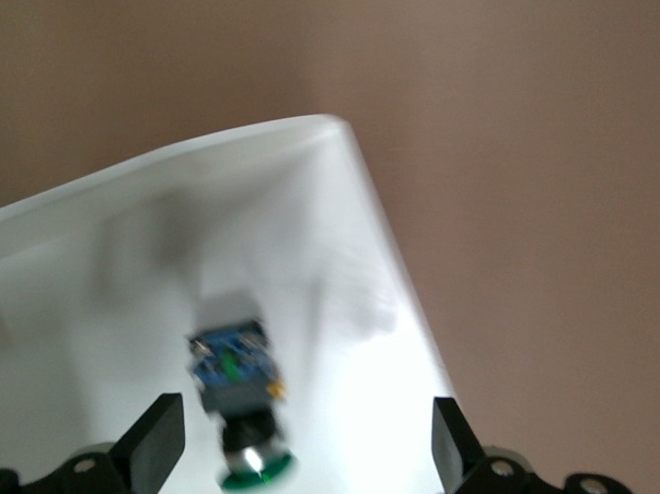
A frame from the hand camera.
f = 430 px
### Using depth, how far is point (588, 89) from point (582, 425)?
Looks like 0.250 meters.

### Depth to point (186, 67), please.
0.296 meters, roughly.

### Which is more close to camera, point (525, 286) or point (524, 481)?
Point (524, 481) is closest.

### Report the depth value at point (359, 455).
0.287 meters from the camera.

